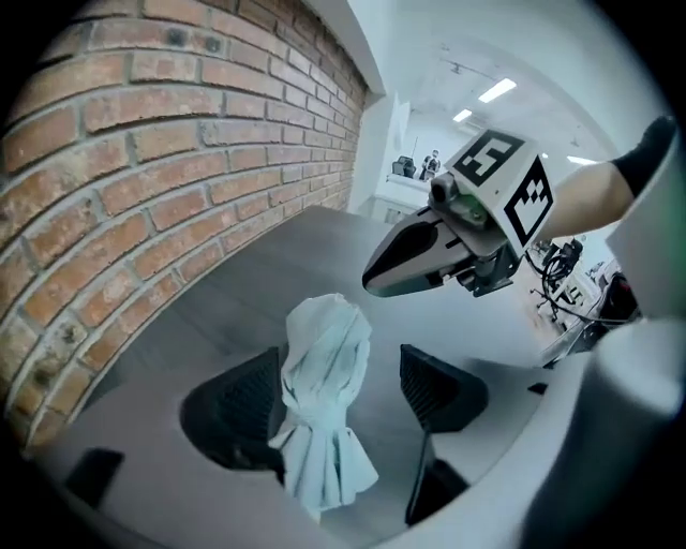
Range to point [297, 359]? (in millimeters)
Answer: Approximately 127 millimeters
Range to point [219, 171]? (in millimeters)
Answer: Approximately 246 millimeters
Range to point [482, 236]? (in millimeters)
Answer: Approximately 104 millimeters
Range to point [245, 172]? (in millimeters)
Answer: Approximately 310 millimeters
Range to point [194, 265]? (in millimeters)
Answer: Approximately 265 millimeters
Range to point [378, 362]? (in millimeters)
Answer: Approximately 222 millimeters
